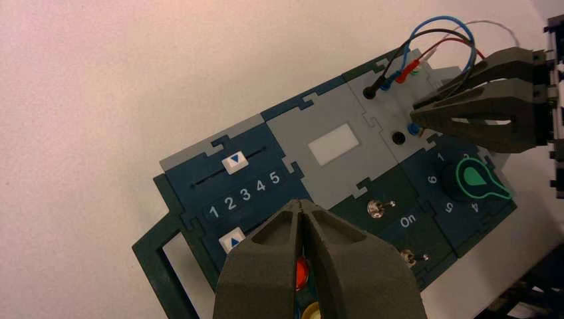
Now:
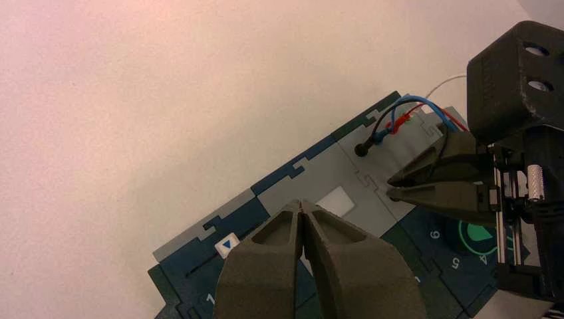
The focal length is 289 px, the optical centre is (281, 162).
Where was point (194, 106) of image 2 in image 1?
[204, 45]
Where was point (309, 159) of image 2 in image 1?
[319, 95]
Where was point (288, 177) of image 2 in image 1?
[297, 108]
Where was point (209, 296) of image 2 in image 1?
[212, 208]
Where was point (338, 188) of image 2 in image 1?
[344, 125]
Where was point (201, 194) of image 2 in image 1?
[205, 129]
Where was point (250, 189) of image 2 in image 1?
[260, 115]
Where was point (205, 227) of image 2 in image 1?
[213, 144]
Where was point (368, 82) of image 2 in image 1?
[376, 45]
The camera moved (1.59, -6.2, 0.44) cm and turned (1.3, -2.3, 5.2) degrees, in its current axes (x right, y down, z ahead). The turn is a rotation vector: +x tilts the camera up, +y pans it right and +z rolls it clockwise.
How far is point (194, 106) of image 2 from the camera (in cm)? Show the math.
Same point in image 1: (204, 45)
Lens distortion: small
Corrected for the turn = (204, 45) rotated by (-1.3, 2.3, -5.2) degrees = (207, 60)
Parallax in y = 60 - 106 = -46 px
Pixels from centre = 60 - 162 = -102 px
Depth = (focal length * move down - pixels from centre * move ahead) / parallax = (289 * (-6.2) - (-102) * 0.44) / (-46) = (-1791.8 - (-44.88)) / (-46) = -1746.92 / (-46) = 38.0 cm
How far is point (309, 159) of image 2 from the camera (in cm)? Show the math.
Same point in image 1: (319, 95)
Lens distortion: small
Corrected for the turn = (319, 95) rotated by (-1.3, 2.3, -5.2) degrees = (325, 98)
Parallax in y = 98 - 159 = -61 px
Pixels from centre = 98 - 162 = -64 px
Depth = (focal length * move down - pixels from centre * move ahead) / parallax = (289 * (-6.2) - (-64) * 0.44) / (-61) = (-1791.8 - (-28.16)) / (-61) = -1763.64 / (-61) = 28.9 cm
